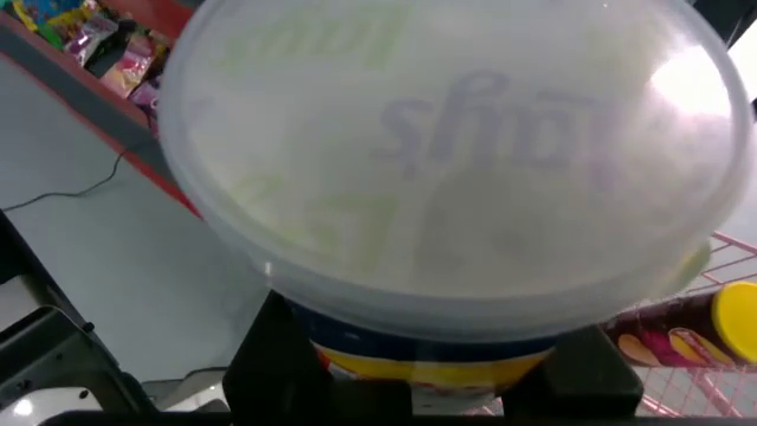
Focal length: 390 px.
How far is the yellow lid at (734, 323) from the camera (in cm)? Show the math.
Actual span ≈ 5.7 cm
Edges: (734, 283), (734, 350)
Span in the image = 350 - 283 = 67 px
Distance = focal length * actual span / span in the image = 390 * 5.7 / 67 = 33.2 cm
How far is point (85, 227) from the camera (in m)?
1.289
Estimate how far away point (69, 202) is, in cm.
133.0
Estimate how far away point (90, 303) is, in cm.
118.1
